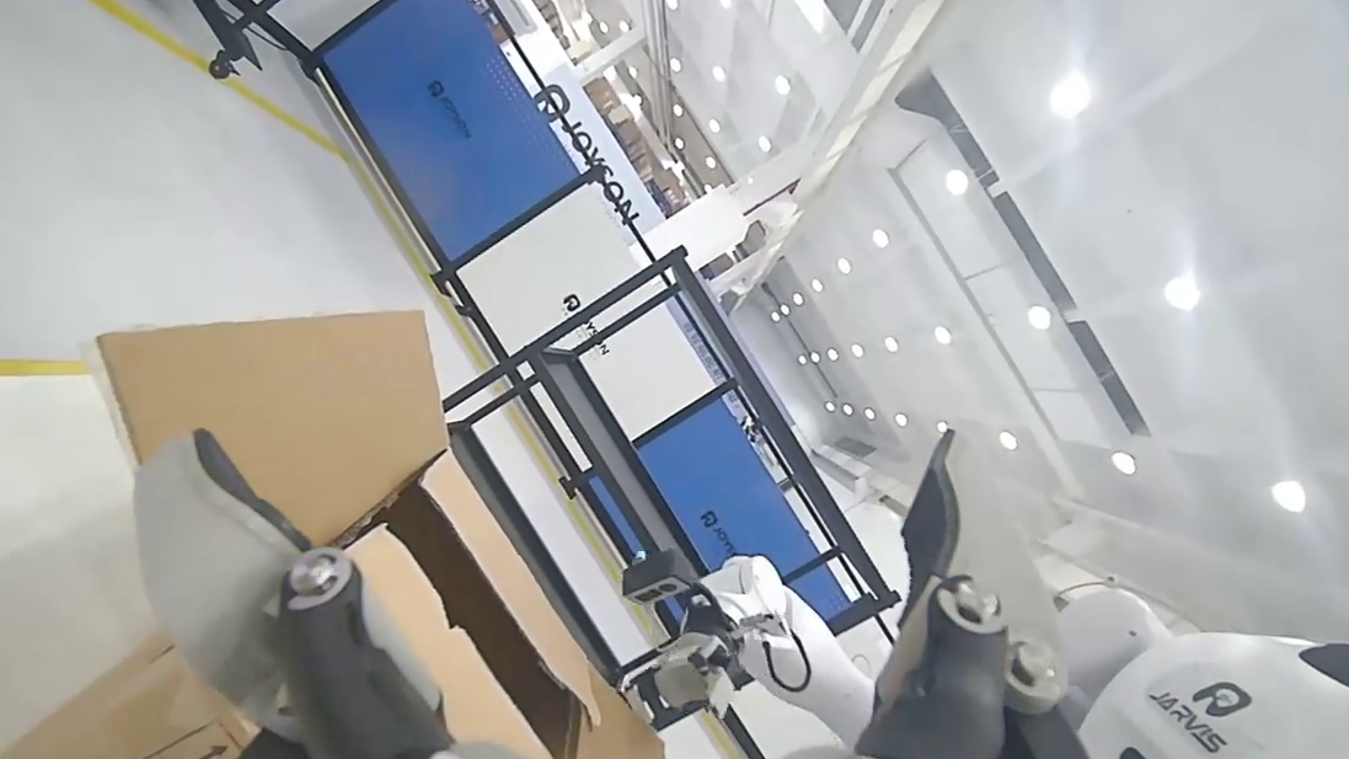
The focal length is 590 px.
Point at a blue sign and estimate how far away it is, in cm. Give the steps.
Position in the image: (471, 153)
Edge pixels: (381, 7), (514, 218)
Apparent size = sqrt((514 - 381)**2 + (218 - 7)**2) = 249 px
Physical size ~ 139.4 cm
Depth = focal length * physical size / apparent size = 590 * 139.4 / 249 = 330.3 cm
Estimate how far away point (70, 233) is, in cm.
121.3
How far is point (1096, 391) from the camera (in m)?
5.148
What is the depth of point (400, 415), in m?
0.399
